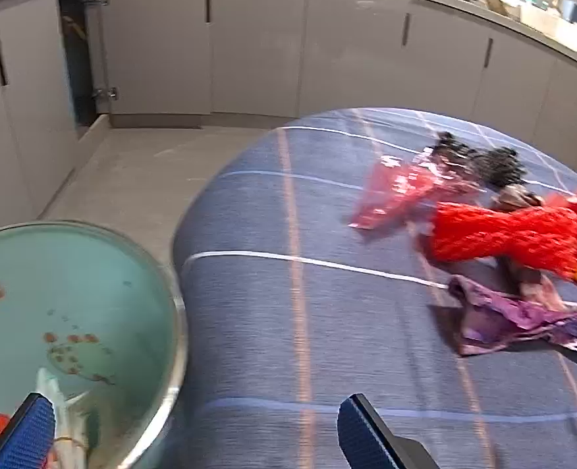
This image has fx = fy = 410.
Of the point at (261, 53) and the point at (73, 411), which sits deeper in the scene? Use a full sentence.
Comparing the point at (261, 53) with the point at (73, 411), the object at greater depth is the point at (261, 53).

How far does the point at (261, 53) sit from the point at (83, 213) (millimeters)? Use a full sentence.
The point at (83, 213) and the point at (261, 53) are 972 mm apart.

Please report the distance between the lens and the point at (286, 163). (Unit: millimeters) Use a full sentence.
From where the picture was taken, the point at (286, 163) is about 317 mm away.

